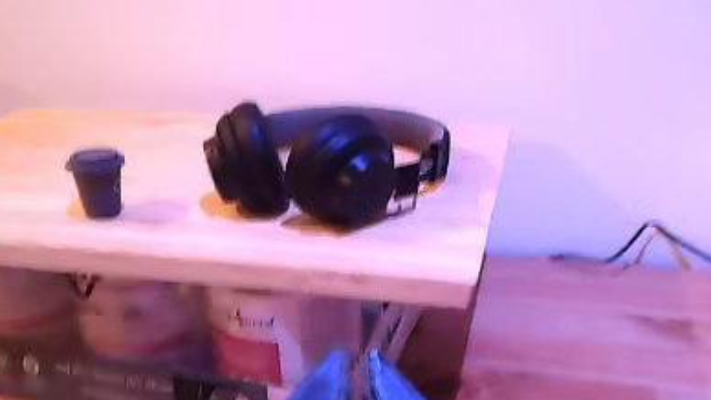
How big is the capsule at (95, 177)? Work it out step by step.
Actual span ~ 4.7 cm
Edges: (95, 147), (95, 219)
Apparent span = 219 - 147 = 72 px
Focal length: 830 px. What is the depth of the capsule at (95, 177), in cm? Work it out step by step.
Depth = focal length * actual span / apparent span = 830 * 4.7 / 72 = 54.2 cm
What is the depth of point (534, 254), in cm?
78.9
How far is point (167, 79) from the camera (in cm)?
80.9
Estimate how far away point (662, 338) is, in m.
0.65
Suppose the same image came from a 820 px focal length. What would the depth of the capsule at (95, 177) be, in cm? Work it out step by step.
Depth = focal length * actual span / apparent span = 820 * 4.7 / 72 = 53.5 cm
